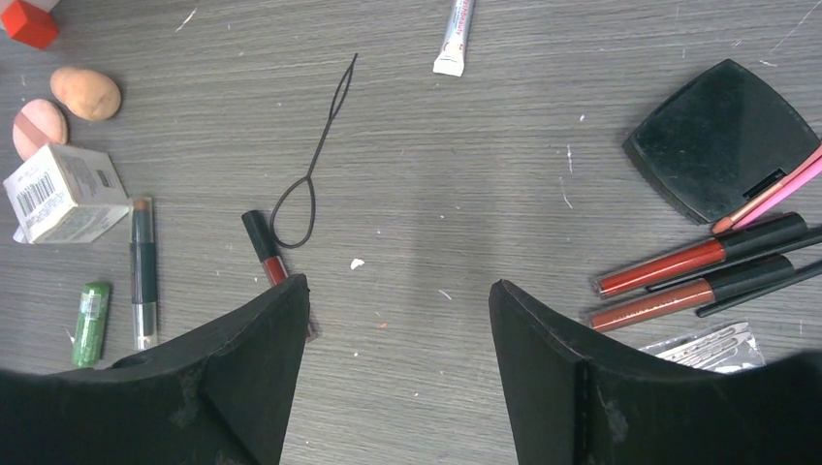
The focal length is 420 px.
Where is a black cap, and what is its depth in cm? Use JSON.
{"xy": [261, 237], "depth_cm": 30.0}
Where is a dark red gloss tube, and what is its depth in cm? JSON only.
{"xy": [769, 232], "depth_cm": 21.5}
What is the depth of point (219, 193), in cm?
32.3
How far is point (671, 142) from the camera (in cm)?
21.9
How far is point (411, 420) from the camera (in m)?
0.281
